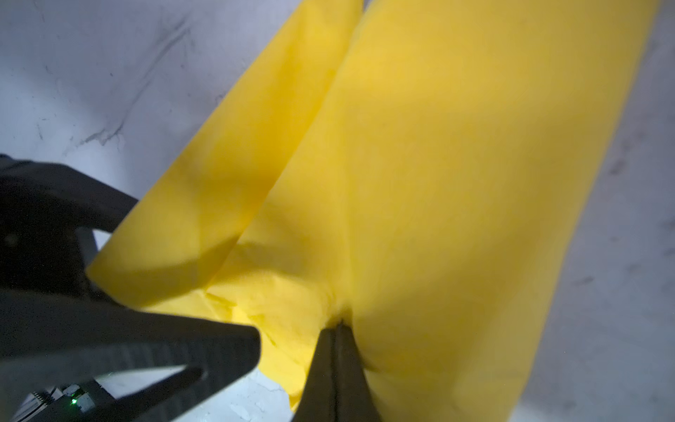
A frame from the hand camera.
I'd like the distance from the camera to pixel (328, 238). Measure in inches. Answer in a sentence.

In camera coordinates, pixel (328, 238) has a depth of 3.2 in.

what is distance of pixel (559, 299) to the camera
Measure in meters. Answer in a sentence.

Pixel (559, 299) has a depth from the camera of 0.064 m.

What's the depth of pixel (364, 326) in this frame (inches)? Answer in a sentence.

Pixel (364, 326) is at a depth of 3.1 in.

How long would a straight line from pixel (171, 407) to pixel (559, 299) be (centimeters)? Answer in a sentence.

Pixel (171, 407) and pixel (559, 299) sit about 10.9 cm from each other.

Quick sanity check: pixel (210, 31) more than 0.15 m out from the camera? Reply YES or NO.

NO

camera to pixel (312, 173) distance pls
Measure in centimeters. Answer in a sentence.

Pixel (312, 173) has a depth from the camera of 7.7 cm.

